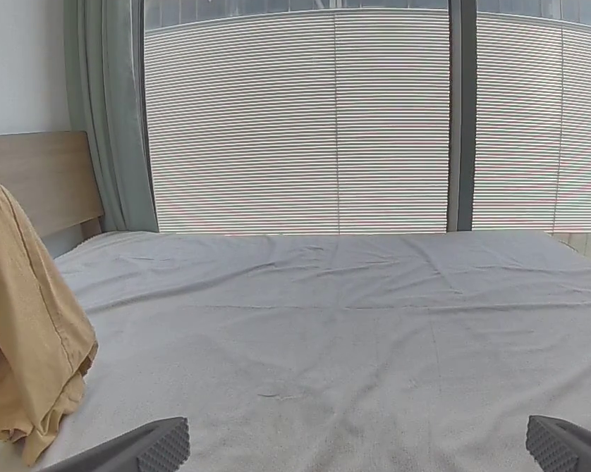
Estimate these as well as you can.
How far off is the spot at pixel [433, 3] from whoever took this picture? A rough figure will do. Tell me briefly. It's roughly 132 cm from the lens.
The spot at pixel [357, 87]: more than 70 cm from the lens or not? Yes
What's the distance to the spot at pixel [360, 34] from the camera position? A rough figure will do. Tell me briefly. It's roughly 141 cm from the lens.
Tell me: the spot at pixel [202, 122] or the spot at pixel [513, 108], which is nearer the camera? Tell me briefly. Going with the spot at pixel [513, 108].
